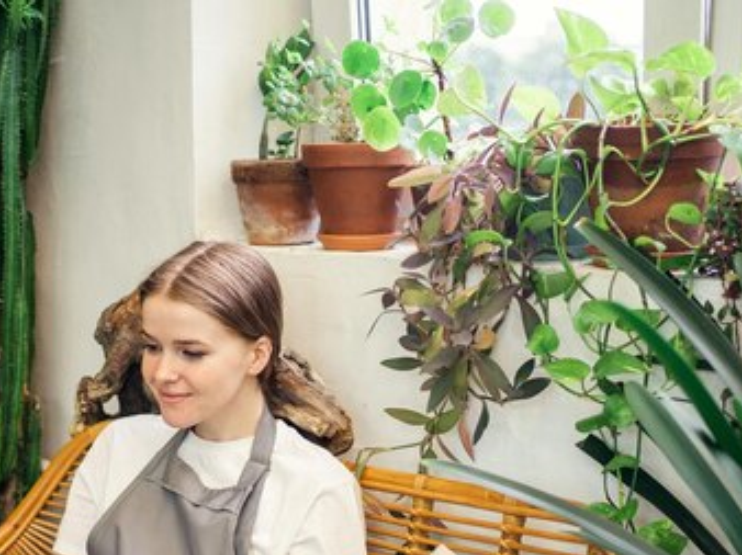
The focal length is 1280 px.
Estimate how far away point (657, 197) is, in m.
1.789
